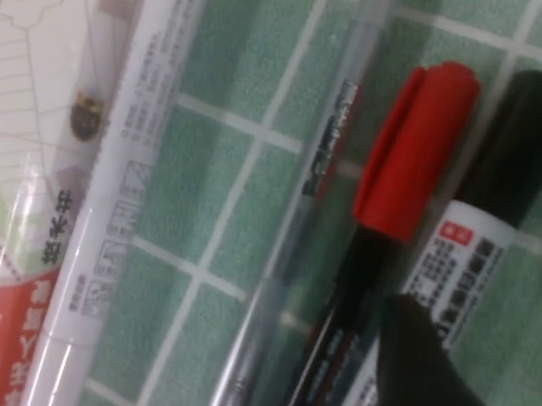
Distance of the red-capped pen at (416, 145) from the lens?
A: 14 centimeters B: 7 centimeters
A

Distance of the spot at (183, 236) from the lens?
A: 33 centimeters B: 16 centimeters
B

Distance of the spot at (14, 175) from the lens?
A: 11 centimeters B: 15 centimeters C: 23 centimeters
B

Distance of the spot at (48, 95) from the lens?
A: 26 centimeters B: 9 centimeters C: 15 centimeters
C

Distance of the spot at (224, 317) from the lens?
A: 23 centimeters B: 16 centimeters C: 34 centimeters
B

